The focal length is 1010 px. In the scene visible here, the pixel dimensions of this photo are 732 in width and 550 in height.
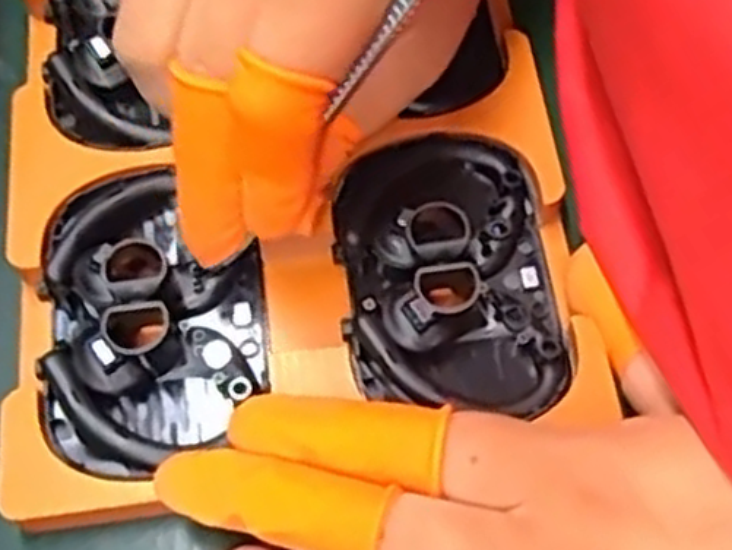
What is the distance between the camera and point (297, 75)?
0.717ft

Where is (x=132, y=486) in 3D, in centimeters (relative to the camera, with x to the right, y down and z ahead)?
(-5.8, 5.2, 25.1)

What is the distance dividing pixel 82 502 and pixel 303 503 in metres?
0.060

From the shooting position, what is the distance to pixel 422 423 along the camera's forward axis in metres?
0.231

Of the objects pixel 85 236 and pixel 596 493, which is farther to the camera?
pixel 85 236

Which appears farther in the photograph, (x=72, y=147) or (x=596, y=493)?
(x=72, y=147)

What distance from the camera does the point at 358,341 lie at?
266 millimetres

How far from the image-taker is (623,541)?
0.692ft

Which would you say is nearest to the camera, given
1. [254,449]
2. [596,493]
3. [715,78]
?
[715,78]

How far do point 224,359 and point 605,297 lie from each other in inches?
4.01

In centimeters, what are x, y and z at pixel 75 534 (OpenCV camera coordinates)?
(-7.4, 6.6, 26.0)

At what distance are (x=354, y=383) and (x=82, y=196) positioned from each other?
0.097 metres

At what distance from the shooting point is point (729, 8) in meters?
0.177

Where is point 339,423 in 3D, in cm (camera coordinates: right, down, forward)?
(-0.6, 3.5, 23.8)

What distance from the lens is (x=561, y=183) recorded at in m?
0.286

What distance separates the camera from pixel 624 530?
0.696ft

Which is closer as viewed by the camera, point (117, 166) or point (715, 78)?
point (715, 78)

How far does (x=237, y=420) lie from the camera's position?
24.6cm

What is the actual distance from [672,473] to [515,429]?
0.116ft

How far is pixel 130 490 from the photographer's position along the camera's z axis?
251 mm

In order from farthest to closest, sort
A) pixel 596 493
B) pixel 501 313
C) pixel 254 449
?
pixel 501 313 > pixel 254 449 > pixel 596 493

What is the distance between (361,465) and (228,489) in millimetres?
31

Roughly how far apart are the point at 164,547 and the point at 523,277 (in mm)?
120
